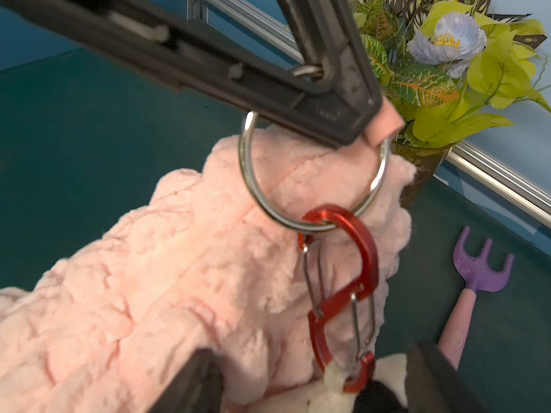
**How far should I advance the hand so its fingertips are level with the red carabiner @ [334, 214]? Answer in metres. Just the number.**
0.018

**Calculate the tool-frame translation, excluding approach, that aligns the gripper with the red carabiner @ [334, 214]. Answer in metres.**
0.007 to the right, 0.034 up

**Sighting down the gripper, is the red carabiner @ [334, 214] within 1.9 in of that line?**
yes

